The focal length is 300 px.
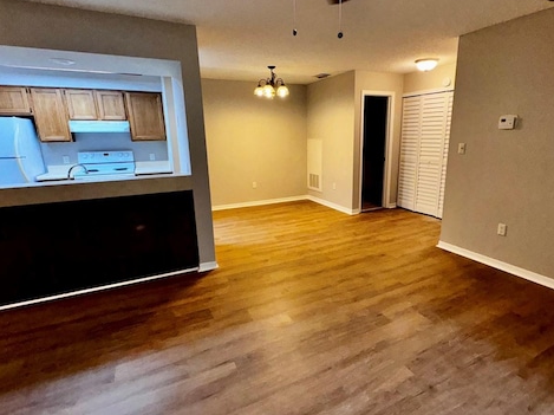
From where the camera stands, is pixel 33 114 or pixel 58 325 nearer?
pixel 58 325

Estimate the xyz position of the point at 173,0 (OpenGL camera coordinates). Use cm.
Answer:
(-78, 160, -240)

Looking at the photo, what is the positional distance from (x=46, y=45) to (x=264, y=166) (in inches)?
161

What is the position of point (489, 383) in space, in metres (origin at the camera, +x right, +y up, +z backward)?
(1.27, -1.05, -1.68)

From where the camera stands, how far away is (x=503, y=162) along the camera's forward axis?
115 inches

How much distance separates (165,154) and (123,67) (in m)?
2.64

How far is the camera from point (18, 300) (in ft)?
9.45

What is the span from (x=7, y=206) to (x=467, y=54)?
4.66 m

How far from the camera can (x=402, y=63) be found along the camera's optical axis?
4.36 meters

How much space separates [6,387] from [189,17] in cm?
300

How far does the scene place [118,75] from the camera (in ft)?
14.9

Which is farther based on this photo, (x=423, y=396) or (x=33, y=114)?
(x=33, y=114)

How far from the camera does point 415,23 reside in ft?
9.05

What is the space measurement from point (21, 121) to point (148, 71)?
2401 millimetres

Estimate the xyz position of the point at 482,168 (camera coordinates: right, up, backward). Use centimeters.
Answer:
(229, 43, -314)

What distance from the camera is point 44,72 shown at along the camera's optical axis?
177 inches

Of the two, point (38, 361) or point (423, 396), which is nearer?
point (423, 396)

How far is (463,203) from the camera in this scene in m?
3.41

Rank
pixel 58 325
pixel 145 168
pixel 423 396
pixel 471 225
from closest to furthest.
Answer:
pixel 423 396, pixel 58 325, pixel 471 225, pixel 145 168

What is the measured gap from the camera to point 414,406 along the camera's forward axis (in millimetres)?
1580

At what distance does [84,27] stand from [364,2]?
231 cm

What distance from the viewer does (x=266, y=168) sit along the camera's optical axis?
250 inches

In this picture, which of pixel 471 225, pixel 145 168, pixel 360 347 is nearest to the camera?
pixel 360 347
